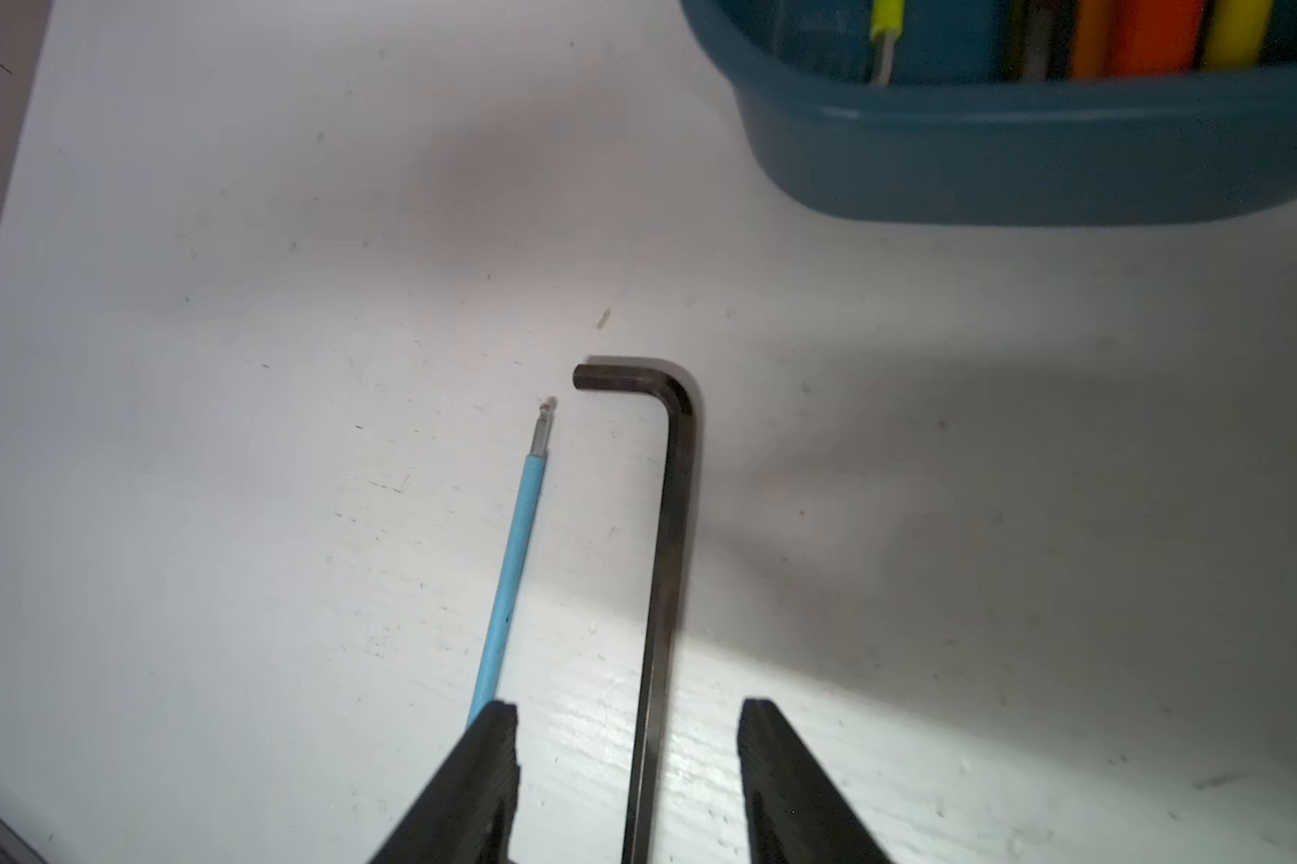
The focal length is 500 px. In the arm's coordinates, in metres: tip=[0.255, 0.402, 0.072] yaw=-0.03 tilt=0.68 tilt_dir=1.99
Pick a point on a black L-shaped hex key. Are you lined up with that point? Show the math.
Black L-shaped hex key: at (670, 502)
Where the gripper would land if it went straight down: (689, 649)
Error right in the picture ≈ -0.004 m
Error up in the picture ≈ 0.041 m
Picture right, in the arm's axes = (cos(yaw), sin(yaw)) = (cos(-0.03), sin(-0.03)) = (1.000, -0.030)
Picture up, in the arm's axes = (-sin(yaw), cos(yaw)) = (0.030, 1.000)
Move = error right · picture right + error up · picture up = -0.004 · (1.000, -0.030) + 0.041 · (0.030, 1.000) = (-0.003, 0.041) m
Goal = tip + move = (0.255, 0.402) + (-0.003, 0.041) = (0.252, 0.443) m
Distance to move = √((-0.003)² + 0.041²) = 0.041 m
Lined up (within 0.02 m)? 0.041 ≥ 0.02, so no
